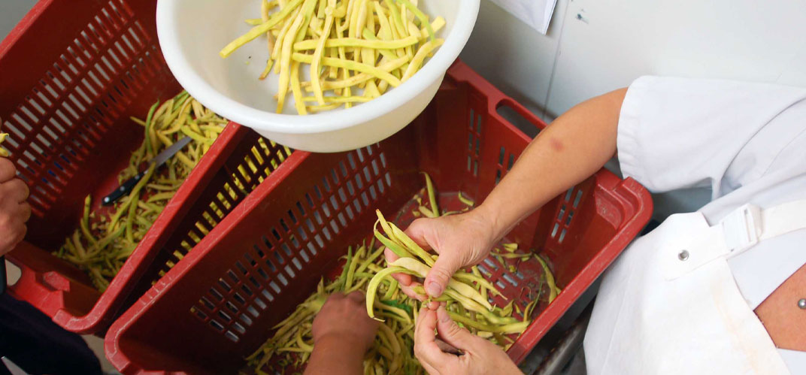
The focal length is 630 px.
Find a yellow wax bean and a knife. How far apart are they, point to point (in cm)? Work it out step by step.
Yellow wax bean: at (359, 43), depth ≈ 67.2 cm
Knife: at (141, 174), depth ≈ 95.8 cm
Offset across the image ≈ 37.6 cm
Depth offset = 95.8 - 67.2 = 28.6 cm
Straight-line distance = √(offset across the image² + depth offset²) = √(37.6² + 28.6²) = 47.2 cm
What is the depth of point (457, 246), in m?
0.65
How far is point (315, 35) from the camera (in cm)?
69.9
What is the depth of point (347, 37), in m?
0.69
